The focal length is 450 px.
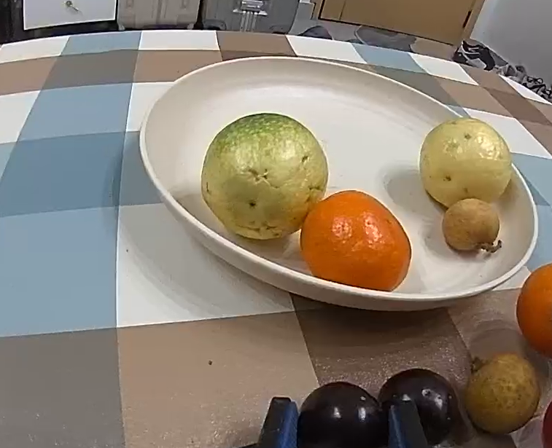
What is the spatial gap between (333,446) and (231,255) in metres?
0.08

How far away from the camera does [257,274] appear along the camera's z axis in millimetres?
166

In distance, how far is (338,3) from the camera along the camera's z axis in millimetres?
2250

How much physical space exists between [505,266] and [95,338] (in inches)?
7.36

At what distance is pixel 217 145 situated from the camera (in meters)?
0.18

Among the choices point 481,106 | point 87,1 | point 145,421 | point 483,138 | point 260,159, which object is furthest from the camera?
point 87,1

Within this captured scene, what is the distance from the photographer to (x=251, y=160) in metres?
0.17

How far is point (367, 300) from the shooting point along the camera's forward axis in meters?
0.16

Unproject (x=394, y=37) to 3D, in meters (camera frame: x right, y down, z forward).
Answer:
(0.644, -1.108, 2.390)

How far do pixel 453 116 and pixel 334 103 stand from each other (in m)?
0.09

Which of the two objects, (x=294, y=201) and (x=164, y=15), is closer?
(x=294, y=201)

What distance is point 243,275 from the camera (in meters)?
0.19

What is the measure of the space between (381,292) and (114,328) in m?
0.10

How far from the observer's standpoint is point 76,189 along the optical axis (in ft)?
0.71

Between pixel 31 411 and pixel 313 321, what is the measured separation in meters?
0.12

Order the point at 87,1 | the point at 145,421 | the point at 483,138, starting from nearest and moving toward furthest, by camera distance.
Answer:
the point at 145,421, the point at 483,138, the point at 87,1

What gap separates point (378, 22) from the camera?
7.757 feet

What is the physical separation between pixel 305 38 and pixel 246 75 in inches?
7.32

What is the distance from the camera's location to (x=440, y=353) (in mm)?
176

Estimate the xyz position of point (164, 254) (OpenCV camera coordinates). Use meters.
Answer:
(-0.050, 0.012, 0.194)

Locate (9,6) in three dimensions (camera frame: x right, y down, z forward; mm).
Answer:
(-1154, -962, 1500)

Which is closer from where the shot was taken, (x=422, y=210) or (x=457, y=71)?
(x=422, y=210)

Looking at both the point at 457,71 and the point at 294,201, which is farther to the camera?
the point at 457,71
